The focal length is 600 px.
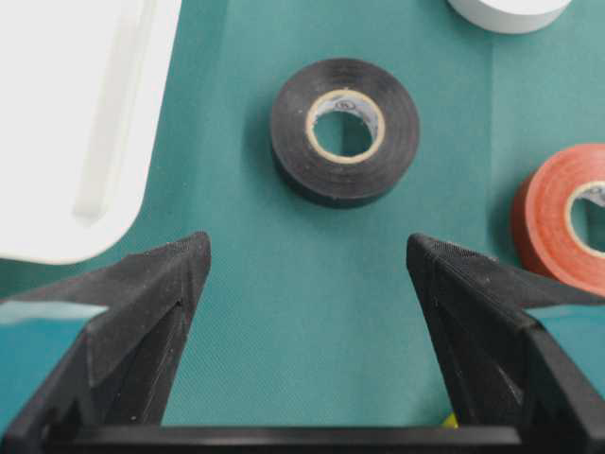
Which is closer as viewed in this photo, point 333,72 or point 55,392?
point 55,392

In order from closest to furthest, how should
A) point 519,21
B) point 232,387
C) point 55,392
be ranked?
point 55,392 < point 232,387 < point 519,21

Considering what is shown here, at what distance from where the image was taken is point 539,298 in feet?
0.338

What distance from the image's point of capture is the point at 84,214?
0.279 m

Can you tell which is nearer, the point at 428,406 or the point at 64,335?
the point at 64,335

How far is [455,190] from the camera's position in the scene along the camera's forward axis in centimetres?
29.3

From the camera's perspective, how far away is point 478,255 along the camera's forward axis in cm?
13.3

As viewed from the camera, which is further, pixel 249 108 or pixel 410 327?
pixel 249 108

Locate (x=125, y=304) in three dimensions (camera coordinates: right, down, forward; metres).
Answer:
(-0.031, 0.015, 0.110)

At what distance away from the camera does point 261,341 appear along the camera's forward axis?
269 millimetres

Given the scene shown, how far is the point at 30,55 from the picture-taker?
296mm

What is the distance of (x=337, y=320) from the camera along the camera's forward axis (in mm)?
274

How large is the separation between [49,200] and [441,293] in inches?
8.02

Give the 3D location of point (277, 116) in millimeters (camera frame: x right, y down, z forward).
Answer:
(-7, -49, 278)

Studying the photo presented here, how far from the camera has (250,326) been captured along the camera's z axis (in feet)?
0.886

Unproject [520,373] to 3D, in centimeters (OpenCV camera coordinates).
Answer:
(3.6, 2.4, 9.6)

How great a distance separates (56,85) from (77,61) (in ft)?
0.053

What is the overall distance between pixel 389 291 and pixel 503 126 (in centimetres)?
10.4

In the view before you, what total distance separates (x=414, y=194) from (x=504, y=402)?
0.179 meters

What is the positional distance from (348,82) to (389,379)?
0.138 meters

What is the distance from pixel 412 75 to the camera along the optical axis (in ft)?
1.007

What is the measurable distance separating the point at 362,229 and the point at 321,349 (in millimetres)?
59

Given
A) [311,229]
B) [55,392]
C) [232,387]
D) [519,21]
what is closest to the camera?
[55,392]
